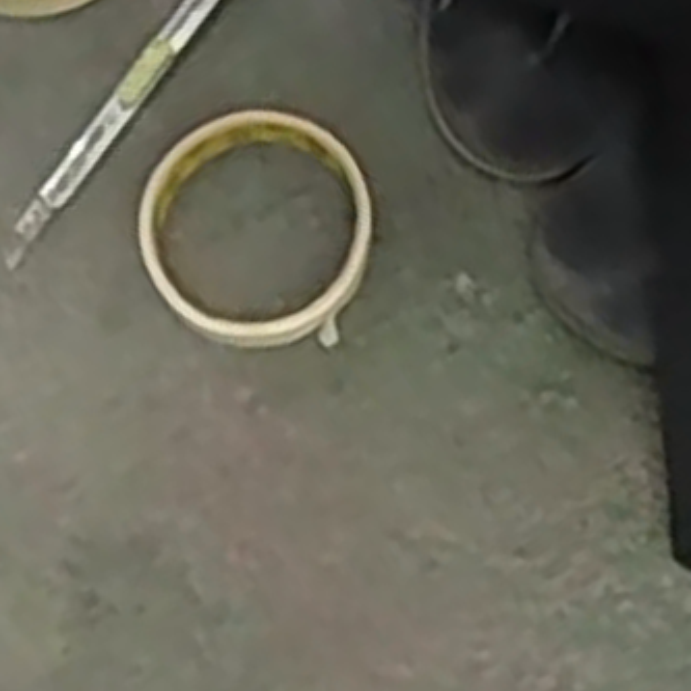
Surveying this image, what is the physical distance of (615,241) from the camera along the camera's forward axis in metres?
0.568

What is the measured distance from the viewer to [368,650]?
553 millimetres

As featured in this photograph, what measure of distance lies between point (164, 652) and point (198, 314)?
0.398 ft

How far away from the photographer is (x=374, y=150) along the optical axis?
0.597 m

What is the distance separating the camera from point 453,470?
0.568m

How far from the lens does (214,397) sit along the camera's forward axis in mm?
577

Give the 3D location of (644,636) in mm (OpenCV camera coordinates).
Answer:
(106, 103, 550)

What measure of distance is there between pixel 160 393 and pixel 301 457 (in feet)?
0.189

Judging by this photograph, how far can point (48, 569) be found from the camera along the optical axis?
1.850 feet

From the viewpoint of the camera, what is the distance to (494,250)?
1.925ft

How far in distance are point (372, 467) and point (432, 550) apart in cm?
3.7

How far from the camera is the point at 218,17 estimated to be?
2.002 ft

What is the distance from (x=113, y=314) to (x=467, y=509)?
0.150 metres

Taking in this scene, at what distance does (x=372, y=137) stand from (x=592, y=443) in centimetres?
14.4

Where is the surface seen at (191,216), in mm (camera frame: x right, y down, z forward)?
(-58, -48, 592)

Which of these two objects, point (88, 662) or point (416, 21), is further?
point (416, 21)

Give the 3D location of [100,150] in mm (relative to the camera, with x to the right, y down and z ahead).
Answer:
(-93, -74, 599)

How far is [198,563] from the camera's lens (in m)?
0.561

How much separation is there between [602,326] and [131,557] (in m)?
0.188
